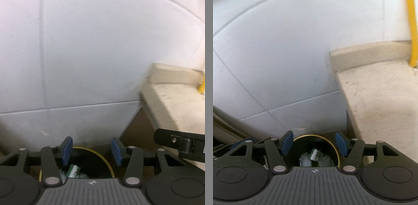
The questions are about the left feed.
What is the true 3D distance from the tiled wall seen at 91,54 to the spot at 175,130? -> 0.194 m.
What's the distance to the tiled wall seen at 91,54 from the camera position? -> 0.207 m.
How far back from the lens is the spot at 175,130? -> 0.218 m.
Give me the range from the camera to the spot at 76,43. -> 0.184 m.
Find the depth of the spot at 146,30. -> 0.195 m.
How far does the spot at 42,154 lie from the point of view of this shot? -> 0.084 m.
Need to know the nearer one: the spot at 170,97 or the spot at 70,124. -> The spot at 170,97.
